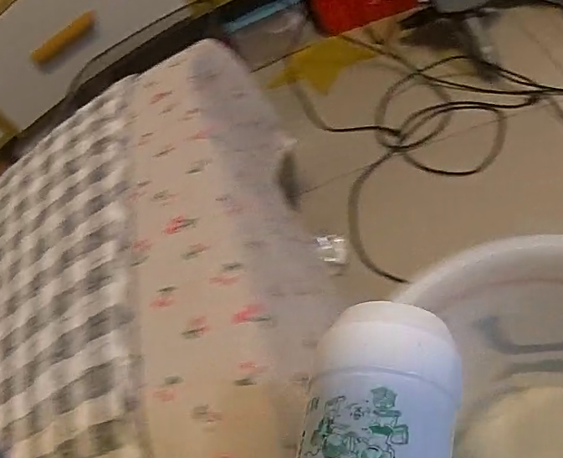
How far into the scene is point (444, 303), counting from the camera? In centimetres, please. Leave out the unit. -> 21.8
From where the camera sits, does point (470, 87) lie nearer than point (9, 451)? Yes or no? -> no
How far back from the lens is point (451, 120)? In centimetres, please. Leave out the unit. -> 66.8
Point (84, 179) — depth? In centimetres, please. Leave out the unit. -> 37.0
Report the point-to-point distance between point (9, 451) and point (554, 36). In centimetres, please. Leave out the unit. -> 84.5
